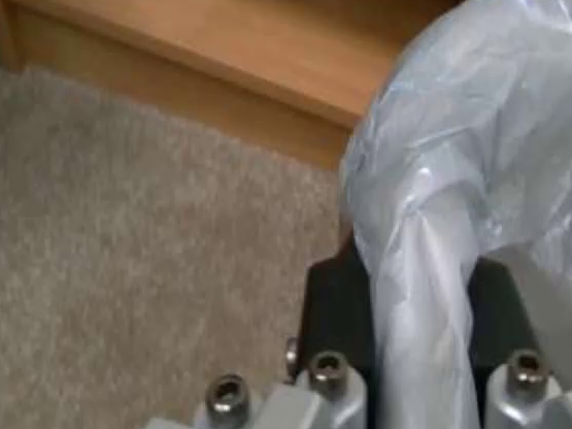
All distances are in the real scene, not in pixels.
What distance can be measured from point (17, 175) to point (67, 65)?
9.0 cm

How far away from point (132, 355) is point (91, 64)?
204 mm

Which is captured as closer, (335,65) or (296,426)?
(296,426)

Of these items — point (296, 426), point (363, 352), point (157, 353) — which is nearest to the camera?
point (296, 426)

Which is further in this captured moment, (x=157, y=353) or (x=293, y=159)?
(x=293, y=159)

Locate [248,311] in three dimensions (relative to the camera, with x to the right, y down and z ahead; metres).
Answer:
(-0.028, 0.057, 0.400)

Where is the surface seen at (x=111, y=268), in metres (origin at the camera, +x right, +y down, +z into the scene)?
(-0.131, 0.032, 0.406)

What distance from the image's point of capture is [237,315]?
399 mm

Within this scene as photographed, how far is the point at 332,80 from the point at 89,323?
0.24 meters

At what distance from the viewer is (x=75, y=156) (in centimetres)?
44.5

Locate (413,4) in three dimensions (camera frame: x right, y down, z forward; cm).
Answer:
(12.9, -15.8, 50.0)

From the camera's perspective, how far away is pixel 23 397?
0.35 metres

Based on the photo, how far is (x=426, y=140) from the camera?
0.391 feet

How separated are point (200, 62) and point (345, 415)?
37.1cm

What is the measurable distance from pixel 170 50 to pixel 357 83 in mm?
156

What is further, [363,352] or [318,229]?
[318,229]

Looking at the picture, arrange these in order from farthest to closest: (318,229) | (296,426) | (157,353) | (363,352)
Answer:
1. (318,229)
2. (157,353)
3. (363,352)
4. (296,426)

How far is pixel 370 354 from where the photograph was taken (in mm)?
103

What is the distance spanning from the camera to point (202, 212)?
438 millimetres

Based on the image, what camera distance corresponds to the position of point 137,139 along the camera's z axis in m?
0.46

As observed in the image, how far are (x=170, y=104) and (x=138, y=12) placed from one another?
6.3 centimetres

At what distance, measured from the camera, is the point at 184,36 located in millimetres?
436

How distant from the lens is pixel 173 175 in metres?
0.45
